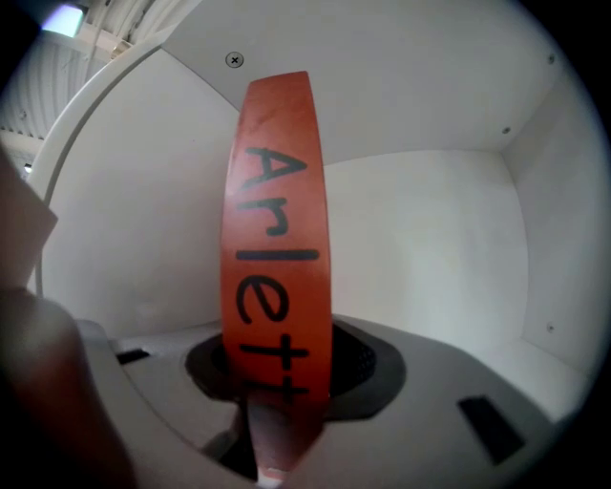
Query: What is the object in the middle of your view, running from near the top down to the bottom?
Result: An orange-red strip with black writing
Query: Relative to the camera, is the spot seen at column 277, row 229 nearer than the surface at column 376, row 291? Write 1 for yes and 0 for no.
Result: 1
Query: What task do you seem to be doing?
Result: Handling a labelled orange-red item
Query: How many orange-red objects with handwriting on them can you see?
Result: There is one.
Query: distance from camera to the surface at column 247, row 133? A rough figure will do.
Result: 6 cm
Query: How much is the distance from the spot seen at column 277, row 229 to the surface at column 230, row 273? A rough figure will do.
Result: 3 cm
